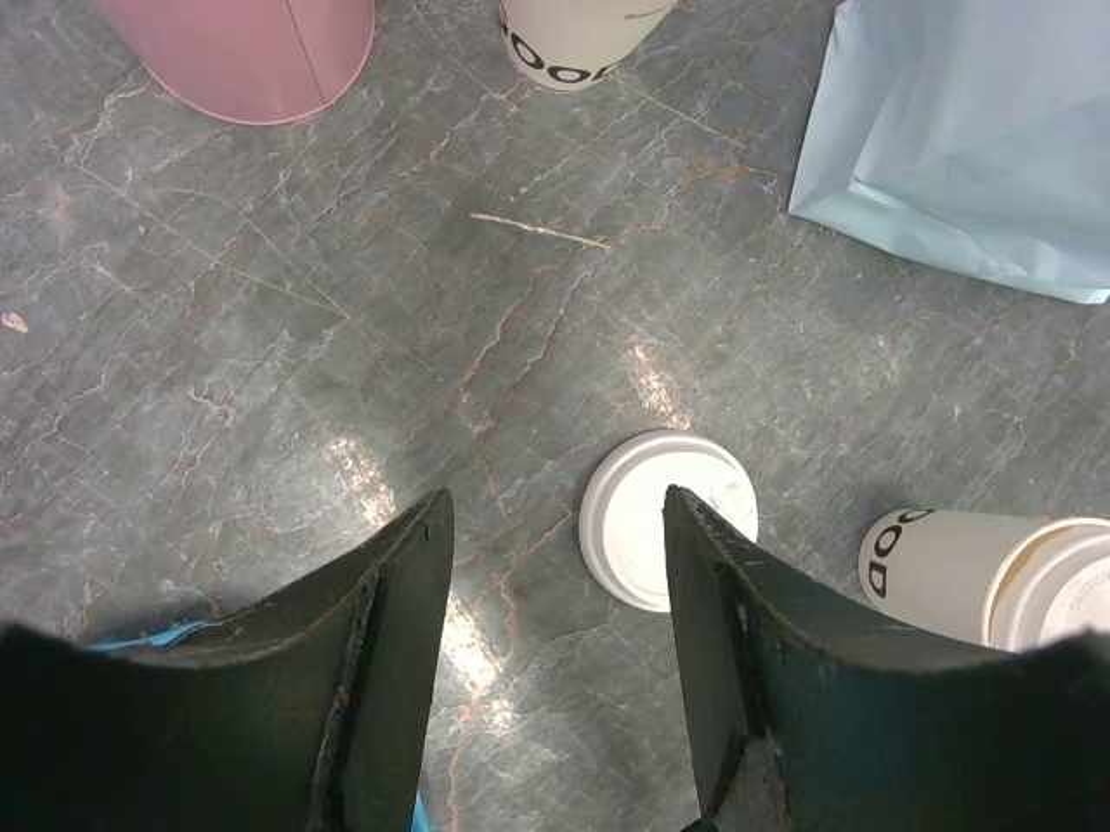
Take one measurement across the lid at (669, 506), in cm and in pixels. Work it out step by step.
Real size ~ 8.9 cm
Edges: (591, 572), (731, 455)
Apparent size = sqrt((731 - 591)**2 + (572 - 455)**2) = 182 px
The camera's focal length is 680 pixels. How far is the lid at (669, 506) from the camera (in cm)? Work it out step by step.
Distance = focal length * real size / apparent size = 680 * 8.9 / 182 = 33.3 cm
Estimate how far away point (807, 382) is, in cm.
36.1
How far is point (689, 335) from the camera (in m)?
0.35
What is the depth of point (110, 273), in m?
0.29
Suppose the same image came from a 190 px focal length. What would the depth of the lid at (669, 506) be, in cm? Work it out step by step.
Distance = focal length * real size / apparent size = 190 * 8.9 / 182 = 9.3 cm
